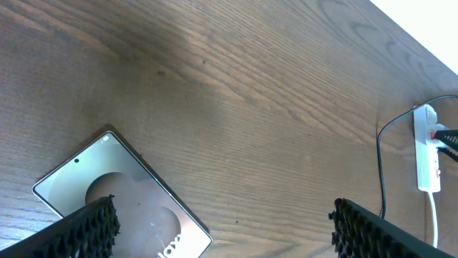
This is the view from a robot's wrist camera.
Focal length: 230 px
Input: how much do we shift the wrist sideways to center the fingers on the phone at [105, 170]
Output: It's 0.117 m left.
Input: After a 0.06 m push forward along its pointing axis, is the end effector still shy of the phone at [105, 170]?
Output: Yes.
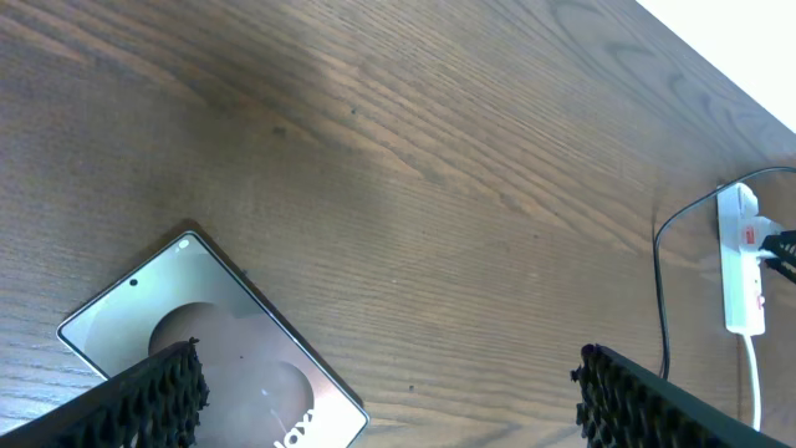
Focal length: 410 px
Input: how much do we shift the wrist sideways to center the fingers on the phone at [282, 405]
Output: It's 0.071 m left.
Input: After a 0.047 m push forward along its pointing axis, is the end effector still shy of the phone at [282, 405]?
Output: Yes.
